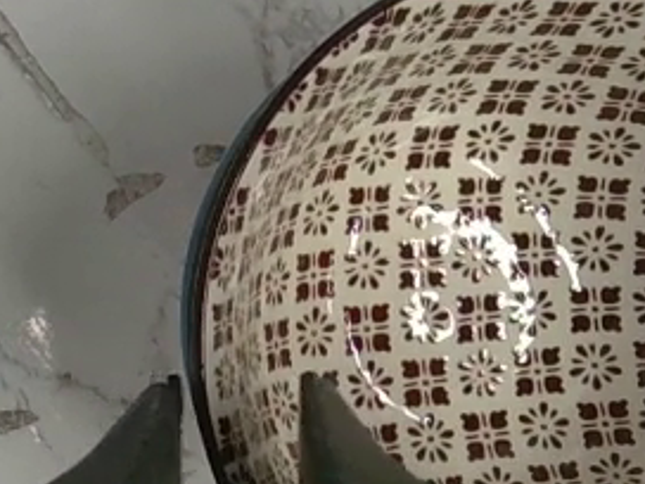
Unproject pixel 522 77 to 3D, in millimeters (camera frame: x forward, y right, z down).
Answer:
(171, 36, -29)

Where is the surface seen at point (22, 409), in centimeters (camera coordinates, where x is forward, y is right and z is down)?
(21.7, -7.2, 4.0)

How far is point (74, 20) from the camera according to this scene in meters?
0.21

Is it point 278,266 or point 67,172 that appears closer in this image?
point 278,266

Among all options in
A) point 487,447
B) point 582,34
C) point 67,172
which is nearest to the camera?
point 582,34

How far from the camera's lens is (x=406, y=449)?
0.610 feet

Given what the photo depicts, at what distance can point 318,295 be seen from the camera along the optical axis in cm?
18.1

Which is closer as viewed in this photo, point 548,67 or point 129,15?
point 548,67

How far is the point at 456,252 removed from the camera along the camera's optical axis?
0.633 feet

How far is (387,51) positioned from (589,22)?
0.04 metres

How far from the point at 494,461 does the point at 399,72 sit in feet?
0.27

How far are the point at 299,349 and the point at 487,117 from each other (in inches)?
2.24

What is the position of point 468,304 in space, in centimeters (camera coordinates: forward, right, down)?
(19.5, 3.0, 1.3)

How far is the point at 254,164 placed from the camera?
131 millimetres

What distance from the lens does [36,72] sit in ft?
0.70

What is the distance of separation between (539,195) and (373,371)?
49 millimetres

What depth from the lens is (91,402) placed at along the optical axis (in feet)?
0.72

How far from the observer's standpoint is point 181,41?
0.22 m

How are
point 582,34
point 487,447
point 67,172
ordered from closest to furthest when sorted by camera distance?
point 582,34 < point 487,447 < point 67,172

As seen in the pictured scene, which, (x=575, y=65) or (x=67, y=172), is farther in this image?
(x=67, y=172)

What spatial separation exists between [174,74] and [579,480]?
0.412 feet

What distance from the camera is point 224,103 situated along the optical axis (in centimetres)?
22.1
